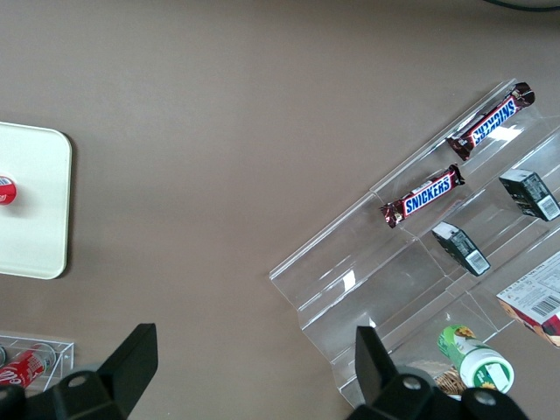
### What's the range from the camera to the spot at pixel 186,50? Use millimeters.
567 millimeters

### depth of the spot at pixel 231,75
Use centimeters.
57.2 centimeters

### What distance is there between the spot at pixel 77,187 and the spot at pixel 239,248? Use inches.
11.7 inches

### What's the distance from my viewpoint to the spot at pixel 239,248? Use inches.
24.1 inches

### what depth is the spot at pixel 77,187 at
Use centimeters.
60.3 centimeters

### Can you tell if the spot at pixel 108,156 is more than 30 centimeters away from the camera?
yes

